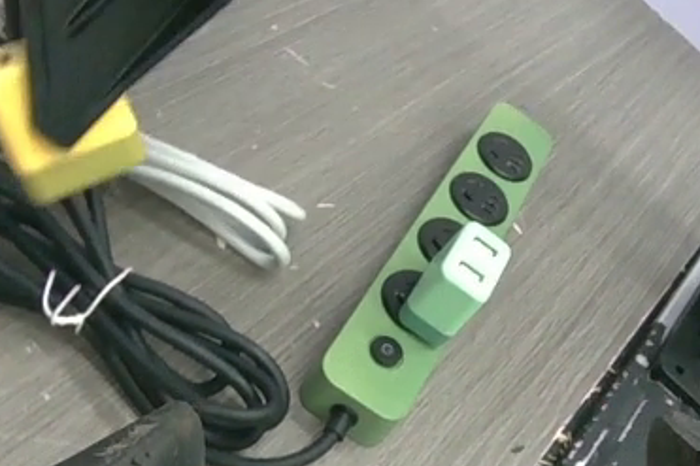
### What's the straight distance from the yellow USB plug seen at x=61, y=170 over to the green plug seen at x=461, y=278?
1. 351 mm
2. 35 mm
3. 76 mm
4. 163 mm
4

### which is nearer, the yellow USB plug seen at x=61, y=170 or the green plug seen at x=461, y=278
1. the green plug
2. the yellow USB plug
2

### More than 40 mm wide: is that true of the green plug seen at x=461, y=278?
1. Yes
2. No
2

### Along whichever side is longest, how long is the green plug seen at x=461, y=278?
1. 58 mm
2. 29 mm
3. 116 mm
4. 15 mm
1

